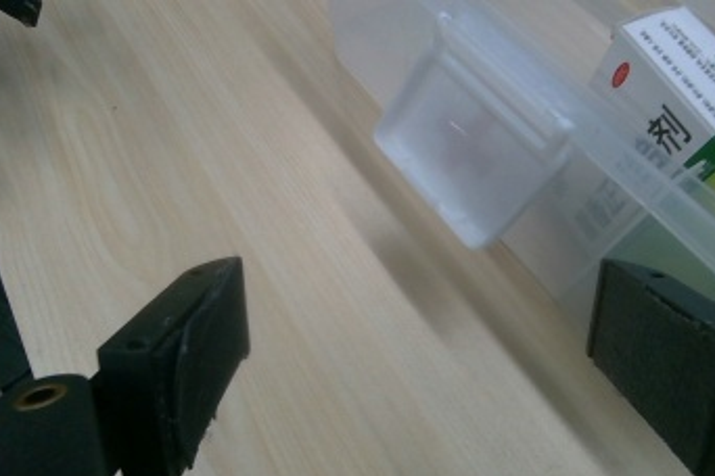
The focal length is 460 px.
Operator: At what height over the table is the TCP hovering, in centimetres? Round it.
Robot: ~10 centimetres
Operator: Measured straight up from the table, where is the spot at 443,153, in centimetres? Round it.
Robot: ~6 centimetres
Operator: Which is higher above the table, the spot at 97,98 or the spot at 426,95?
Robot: the spot at 426,95
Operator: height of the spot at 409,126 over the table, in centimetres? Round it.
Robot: ~6 centimetres
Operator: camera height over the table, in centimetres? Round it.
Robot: ~20 centimetres
